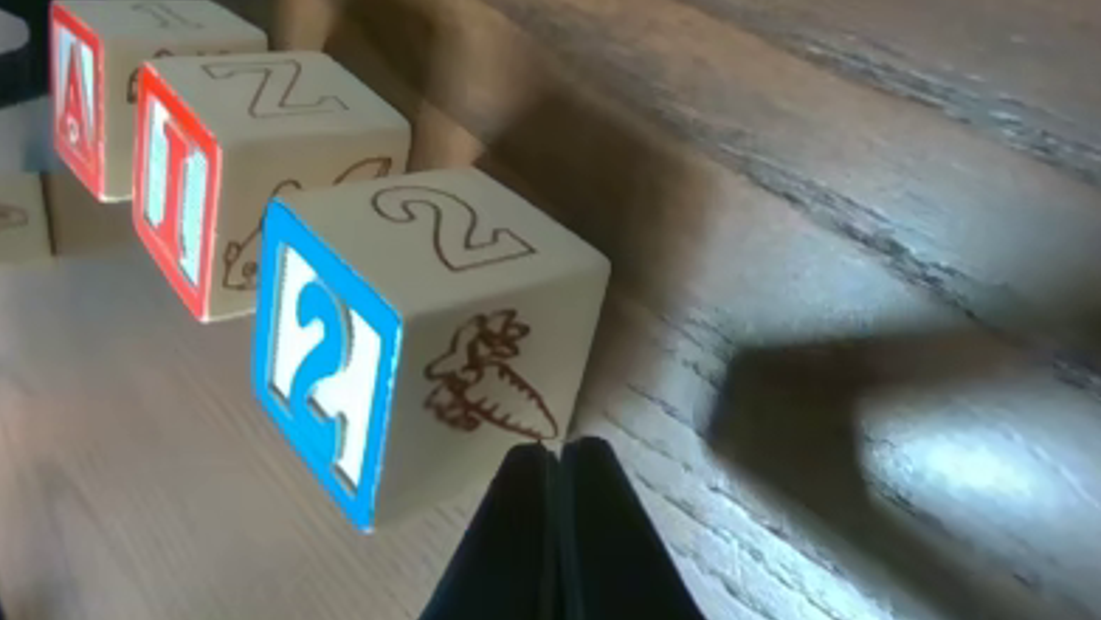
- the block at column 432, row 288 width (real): 0.044 m
